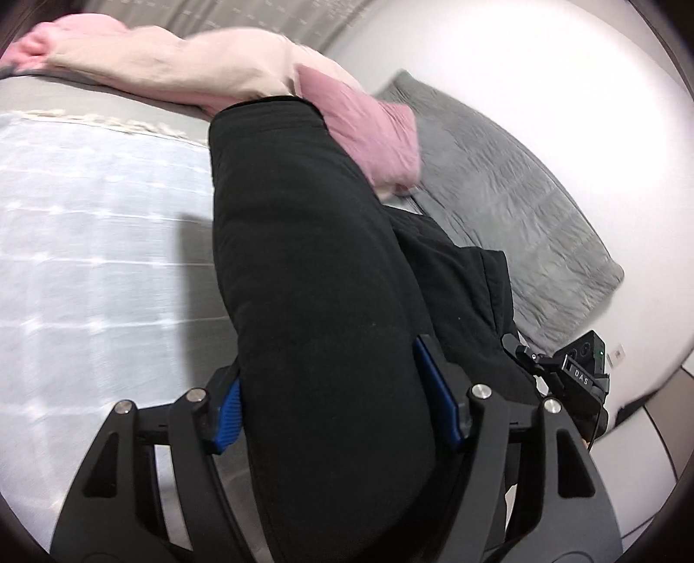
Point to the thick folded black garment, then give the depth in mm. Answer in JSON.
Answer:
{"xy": [321, 277], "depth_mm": 104}

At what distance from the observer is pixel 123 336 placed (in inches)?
6.34

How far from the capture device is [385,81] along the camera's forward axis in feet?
4.73

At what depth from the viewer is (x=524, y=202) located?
93.4 centimetres

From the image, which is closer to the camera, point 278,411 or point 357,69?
point 278,411

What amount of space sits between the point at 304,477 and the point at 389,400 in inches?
1.48

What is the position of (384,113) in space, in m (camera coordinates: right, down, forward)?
(0.160, -0.578, 0.816)

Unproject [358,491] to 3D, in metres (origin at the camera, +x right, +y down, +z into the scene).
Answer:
(0.006, 0.065, 0.061)

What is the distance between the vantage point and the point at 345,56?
1.64m

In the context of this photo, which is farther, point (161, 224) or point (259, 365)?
point (161, 224)

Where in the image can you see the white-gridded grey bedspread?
(99, 243)

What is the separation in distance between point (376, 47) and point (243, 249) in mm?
2235

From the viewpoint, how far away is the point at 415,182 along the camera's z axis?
40.75 inches

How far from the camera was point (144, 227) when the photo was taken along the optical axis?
0.772 ft

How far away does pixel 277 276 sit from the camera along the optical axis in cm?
10.5

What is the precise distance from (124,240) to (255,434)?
251 mm

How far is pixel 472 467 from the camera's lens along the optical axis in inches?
1.81

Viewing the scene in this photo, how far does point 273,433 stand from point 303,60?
35.85 inches

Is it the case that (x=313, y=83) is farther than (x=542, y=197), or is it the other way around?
(x=542, y=197)
